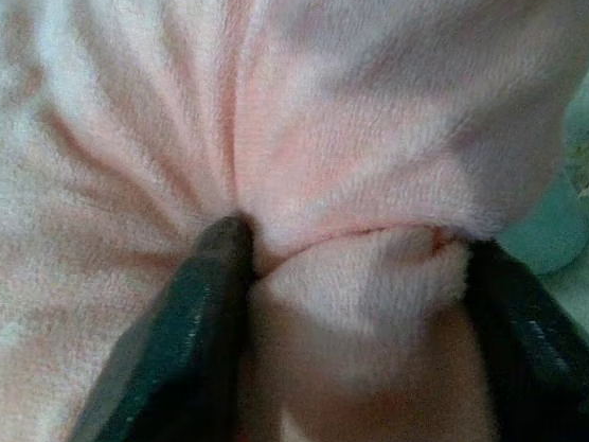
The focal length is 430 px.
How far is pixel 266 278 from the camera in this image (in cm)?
8.3

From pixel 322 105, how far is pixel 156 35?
0.051 m

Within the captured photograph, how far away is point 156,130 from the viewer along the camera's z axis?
0.327ft

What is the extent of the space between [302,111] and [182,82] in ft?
0.119

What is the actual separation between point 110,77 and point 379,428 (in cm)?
9.4

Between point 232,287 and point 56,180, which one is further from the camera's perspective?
point 56,180

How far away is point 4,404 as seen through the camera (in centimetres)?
7.9

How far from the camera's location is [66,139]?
102 millimetres

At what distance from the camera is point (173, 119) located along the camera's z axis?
9.9 cm

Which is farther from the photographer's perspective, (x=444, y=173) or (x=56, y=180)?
(x=56, y=180)

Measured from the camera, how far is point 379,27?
6.5 cm

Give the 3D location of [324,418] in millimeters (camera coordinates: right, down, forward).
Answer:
(5, 31, 67)

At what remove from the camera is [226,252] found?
8.2 centimetres

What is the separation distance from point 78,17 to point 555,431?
0.432 ft

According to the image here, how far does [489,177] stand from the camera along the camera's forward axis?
68 millimetres

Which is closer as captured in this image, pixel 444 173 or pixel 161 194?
pixel 444 173

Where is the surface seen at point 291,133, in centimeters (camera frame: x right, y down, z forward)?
(0.0, -1.6, 7.9)

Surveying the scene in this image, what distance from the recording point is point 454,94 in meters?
0.065

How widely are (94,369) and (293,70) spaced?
6.5 cm

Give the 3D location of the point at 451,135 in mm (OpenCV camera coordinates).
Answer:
(24, -13, 65)

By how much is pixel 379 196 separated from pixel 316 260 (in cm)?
1.5
